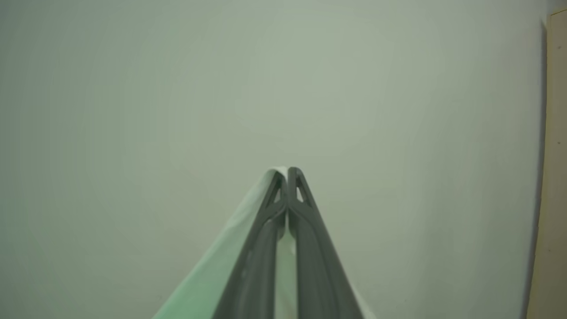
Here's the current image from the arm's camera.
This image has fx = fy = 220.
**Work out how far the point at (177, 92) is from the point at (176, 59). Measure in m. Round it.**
approximately 0.07 m

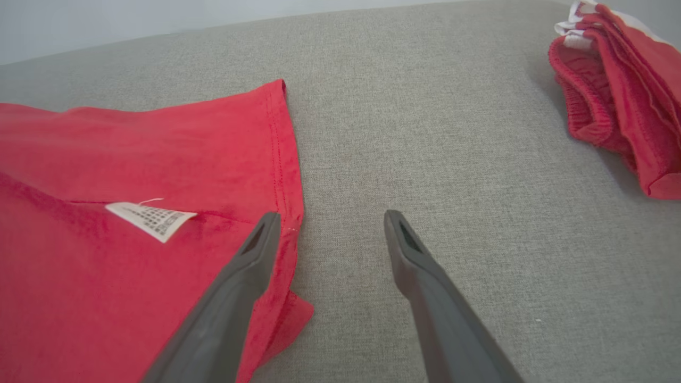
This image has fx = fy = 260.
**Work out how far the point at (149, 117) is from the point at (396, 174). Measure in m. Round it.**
approximately 0.20 m

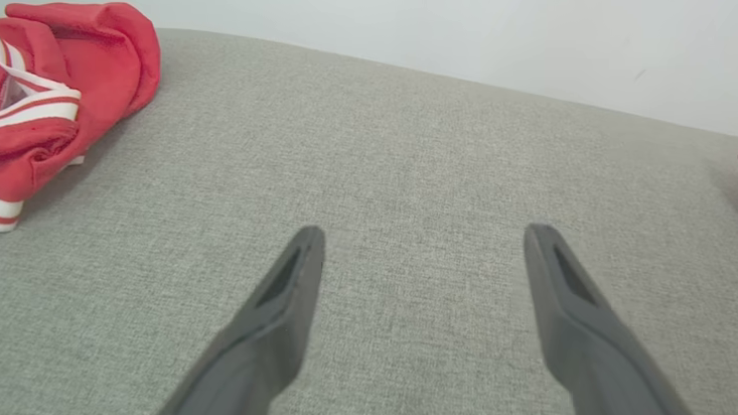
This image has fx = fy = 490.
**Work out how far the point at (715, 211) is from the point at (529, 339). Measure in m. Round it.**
approximately 0.19 m

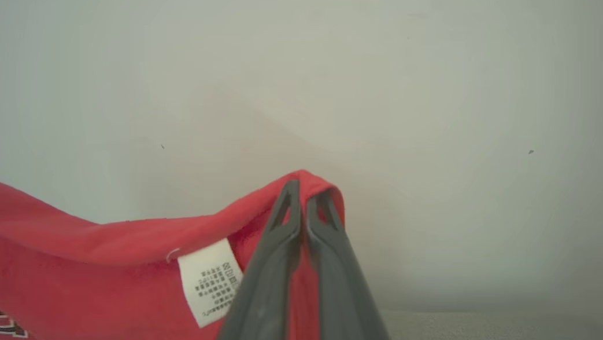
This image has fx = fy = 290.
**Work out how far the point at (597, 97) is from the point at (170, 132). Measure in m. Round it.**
approximately 0.61 m

